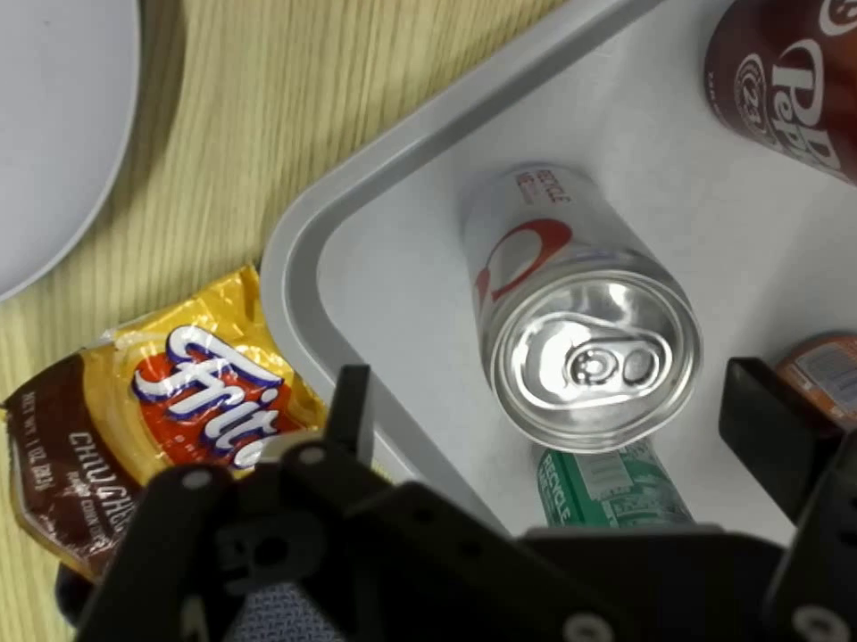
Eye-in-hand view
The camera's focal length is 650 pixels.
Determine the physical width of the can lid at (x=595, y=358). No need to be exact.
53 millimeters
What's the silver cola can at (x=584, y=315)'s width? No need to be exact.
49 millimeters
Tell me how far into the scene the silver cola can at (x=584, y=315) sits, measured from the camera. No need to be exact.
160 millimeters
What is the distance between the camera and the can lid at (x=595, y=358)? No need to be exact.
163 millimeters
